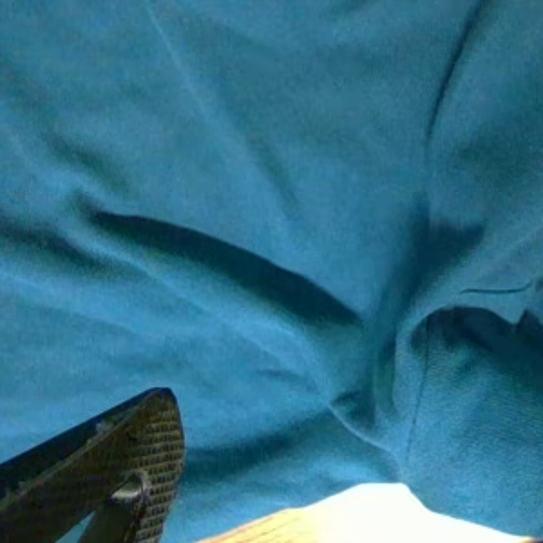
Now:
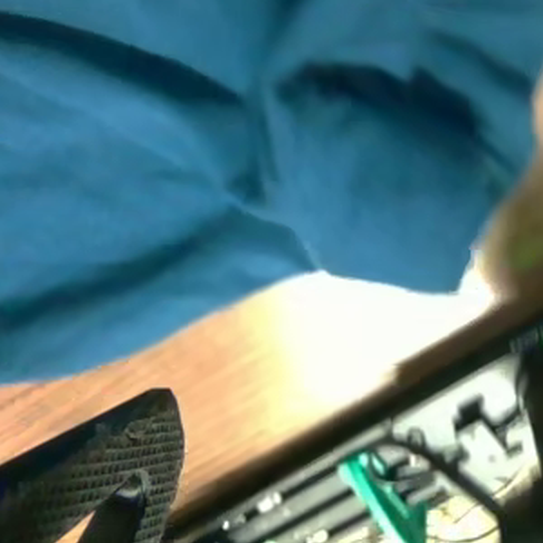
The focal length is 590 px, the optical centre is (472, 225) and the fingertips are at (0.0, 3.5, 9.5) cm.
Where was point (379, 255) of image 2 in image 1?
[478, 497]
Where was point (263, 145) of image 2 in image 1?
[382, 378]
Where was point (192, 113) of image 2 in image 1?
[313, 328]
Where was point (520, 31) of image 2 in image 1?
out of view
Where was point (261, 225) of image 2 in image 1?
[359, 441]
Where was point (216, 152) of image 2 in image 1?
[328, 366]
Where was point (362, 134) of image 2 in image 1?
[478, 382]
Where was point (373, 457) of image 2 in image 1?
out of view
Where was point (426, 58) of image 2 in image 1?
[535, 304]
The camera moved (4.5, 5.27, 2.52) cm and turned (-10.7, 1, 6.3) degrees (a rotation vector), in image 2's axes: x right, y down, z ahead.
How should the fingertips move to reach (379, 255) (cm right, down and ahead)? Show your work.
Match in image 1: (478, 497)
Lens distortion: small
With the camera's turn undone = (478, 497) rotated by (10.7, -1, -6.3) degrees = (490, 371)
Parallax in y = 371 - 255 = 116 px
Pixels from centre = 371 - 225 = 146 px
Depth = (focal length · move down - pixels from centre · move ahead) / parallax = (590 · 5.27 - 146 · 2.52) / 116 = (3109.3 - 367.92) / 116 = 2741.38 / 116 = 23.6 cm
Right of the camera = (x - centre x) · depth / focal length = (379 - 472) · 23.6 / 590 = -3.7 cm
Down from the camera = (y - centre y) · depth / focal length = (255 - 225) · 23.6 / 590 = 1.2 cm
Offset = (right, down, depth) - fingertips = (-3.7, 1.2, 23.6) - (0.0, 3.5, 9.5) = (-3.7, -2.3, 14.1) cm
Between the fingers? no
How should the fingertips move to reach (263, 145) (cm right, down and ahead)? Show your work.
Match in image 1: (382, 378)
Lens distortion: small
With the camera's turn undone = (382, 378) rotated by (10.7, -1, -6.3) degrees = (385, 274)
Parallax in y = 274 - 145 = 129 px
Pixels from centre = 274 - 225 = 49 px
Depth = (focal length · move down - pixels from centre · move ahead) / parallax = (590 · 5.27 - 49 · 2.52) / 129 = (3109.3 - 123.48) / 129 = 2985.82 / 129 = 23.1 cm
Right of the camera = (x - centre x) · depth / focal length = (263 - 472) · 23.1 / 590 = -8.2 cm
Down from the camera = (y - centre y) · depth / focal length = (145 - 225) · 23.1 / 590 = -3.1 cm
Offset = (right, down, depth) - fingertips = (-8.2, -3.1, 23.1) - (0.0, 3.5, 9.5) = (-8.2, -6.6, 13.6) cm
Between the fingers? no
